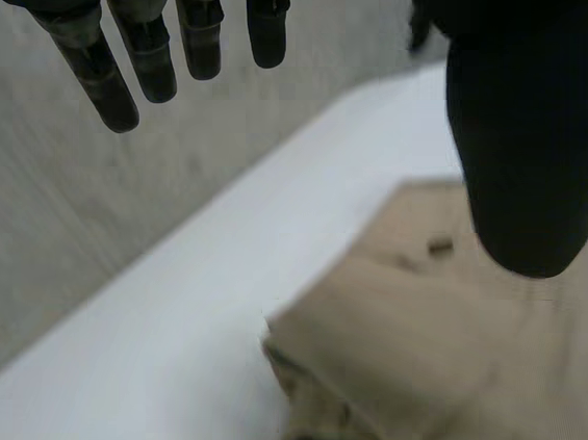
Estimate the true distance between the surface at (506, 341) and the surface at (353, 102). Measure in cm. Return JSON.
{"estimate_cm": 66.5}
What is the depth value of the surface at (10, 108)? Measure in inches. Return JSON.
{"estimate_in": 20.7}
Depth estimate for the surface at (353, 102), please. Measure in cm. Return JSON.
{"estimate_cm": 83.4}
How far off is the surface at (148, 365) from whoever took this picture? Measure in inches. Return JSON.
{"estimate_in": 15.5}
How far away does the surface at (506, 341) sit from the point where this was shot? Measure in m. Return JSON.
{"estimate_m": 0.247}
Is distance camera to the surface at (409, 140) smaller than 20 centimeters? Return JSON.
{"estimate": false}
